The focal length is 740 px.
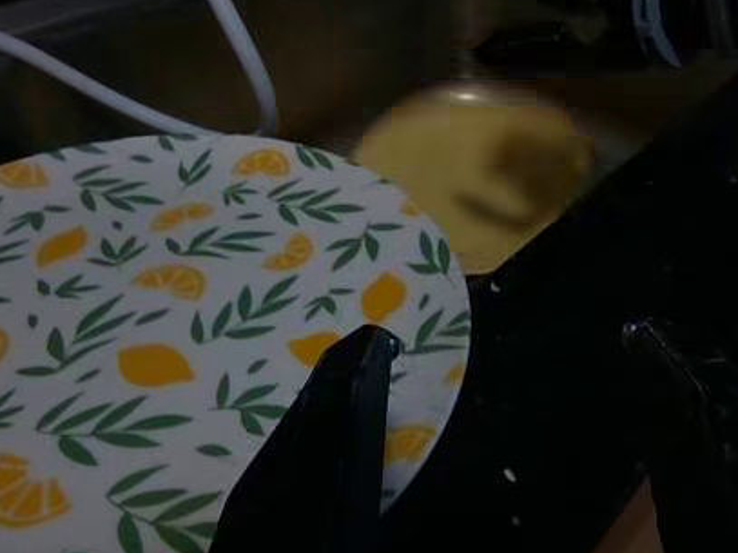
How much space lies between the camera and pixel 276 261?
0.760ft

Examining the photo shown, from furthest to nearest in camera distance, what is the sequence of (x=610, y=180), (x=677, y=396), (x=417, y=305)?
1. (x=610, y=180)
2. (x=417, y=305)
3. (x=677, y=396)

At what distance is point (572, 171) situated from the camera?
24.91 inches

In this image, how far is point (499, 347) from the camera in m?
0.20

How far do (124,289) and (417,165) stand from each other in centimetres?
45.5

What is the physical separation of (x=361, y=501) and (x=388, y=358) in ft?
0.08

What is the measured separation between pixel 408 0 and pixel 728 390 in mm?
631

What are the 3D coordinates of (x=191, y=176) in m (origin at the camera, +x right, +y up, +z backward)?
(-0.063, 0.037, -0.271)

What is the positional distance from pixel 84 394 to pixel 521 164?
0.52 meters

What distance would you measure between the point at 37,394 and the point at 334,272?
8.5cm

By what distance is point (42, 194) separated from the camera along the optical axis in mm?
264

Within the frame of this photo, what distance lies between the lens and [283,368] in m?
0.20

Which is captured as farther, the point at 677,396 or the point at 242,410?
the point at 242,410

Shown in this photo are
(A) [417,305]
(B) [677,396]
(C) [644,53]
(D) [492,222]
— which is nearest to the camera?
(B) [677,396]

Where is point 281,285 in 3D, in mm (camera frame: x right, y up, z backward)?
(-25, -2, -223)

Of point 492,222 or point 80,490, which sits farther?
point 492,222

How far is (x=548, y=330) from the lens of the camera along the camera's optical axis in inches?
8.12

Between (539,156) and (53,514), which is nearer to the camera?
(53,514)

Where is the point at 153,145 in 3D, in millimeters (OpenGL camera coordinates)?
(-79, 49, -280)

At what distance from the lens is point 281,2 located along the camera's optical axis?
0.56 metres

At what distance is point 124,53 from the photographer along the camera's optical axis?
49.6 cm

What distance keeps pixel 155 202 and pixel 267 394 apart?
103 mm

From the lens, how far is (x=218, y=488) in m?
0.17
